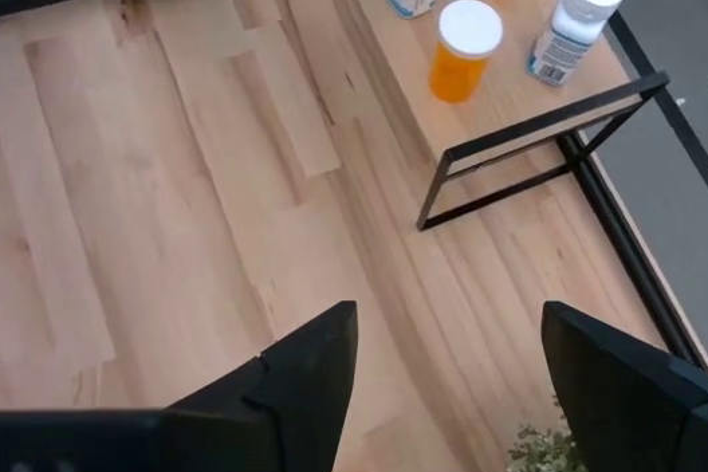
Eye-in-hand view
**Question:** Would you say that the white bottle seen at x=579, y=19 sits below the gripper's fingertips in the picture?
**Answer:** No.

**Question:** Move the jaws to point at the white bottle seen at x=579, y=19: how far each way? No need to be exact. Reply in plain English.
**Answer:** 107 mm to the right and 96 mm up in the gripper's own frame.

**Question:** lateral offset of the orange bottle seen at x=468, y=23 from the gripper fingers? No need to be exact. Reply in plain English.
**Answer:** I'd say 27 mm to the right.

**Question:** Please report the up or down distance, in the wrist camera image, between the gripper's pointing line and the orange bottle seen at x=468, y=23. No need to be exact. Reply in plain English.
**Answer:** Go 92 mm up.

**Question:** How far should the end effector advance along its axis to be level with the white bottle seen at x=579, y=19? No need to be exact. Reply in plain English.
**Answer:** About 249 mm along the axis.

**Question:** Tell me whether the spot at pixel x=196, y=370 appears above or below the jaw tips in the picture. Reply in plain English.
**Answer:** In the picture, the spot at pixel x=196, y=370 is below the jaw tips.

